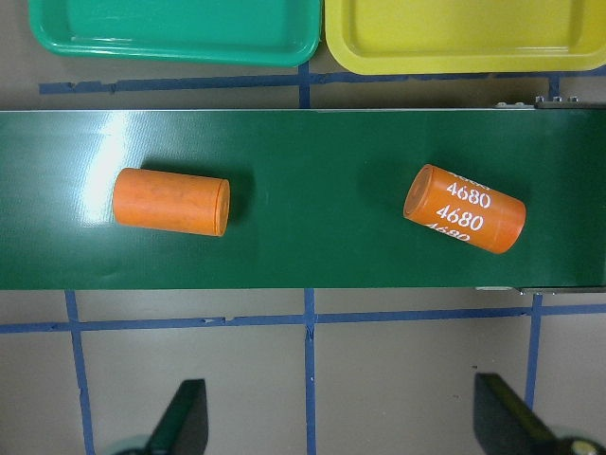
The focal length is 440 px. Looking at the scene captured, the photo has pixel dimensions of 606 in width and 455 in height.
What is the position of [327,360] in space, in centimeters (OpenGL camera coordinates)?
(2.4, -14.2, -46.9)

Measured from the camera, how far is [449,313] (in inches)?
18.07

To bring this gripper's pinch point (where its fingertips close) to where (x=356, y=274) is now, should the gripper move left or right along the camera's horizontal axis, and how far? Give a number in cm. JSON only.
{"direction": "right", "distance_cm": 3.2}

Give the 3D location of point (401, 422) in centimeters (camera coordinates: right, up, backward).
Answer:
(10.7, -21.4, -48.4)

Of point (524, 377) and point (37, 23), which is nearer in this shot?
point (37, 23)

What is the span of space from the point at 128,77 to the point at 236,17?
0.376 feet

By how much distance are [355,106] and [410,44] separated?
74 mm

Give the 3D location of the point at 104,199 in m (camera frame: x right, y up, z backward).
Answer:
(-0.166, 0.023, -0.365)

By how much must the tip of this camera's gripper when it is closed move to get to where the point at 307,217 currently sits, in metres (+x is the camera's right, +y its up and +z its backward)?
(-0.010, 0.066, -0.206)

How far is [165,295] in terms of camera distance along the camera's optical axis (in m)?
0.45

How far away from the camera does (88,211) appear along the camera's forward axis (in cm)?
36.6

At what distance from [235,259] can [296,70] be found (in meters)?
0.18

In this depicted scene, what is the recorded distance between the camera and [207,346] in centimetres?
46.5

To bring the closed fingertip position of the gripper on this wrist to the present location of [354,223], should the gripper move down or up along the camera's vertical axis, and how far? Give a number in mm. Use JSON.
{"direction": "up", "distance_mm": 61}

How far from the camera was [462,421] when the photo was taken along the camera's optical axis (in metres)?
0.48

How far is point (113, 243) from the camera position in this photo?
371mm

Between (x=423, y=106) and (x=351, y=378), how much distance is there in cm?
28.9

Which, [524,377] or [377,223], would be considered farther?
[524,377]

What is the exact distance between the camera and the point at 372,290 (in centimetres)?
45.3

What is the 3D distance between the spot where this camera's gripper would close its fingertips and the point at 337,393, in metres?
0.34

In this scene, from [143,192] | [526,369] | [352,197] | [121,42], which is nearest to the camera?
[143,192]

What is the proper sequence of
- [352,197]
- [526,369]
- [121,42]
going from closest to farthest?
[352,197] < [121,42] < [526,369]

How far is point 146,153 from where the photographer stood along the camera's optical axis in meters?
0.36

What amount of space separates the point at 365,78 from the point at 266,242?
18.1 centimetres

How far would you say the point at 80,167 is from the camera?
0.36m

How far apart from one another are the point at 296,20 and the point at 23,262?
0.32 meters

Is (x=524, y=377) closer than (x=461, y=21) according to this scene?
No
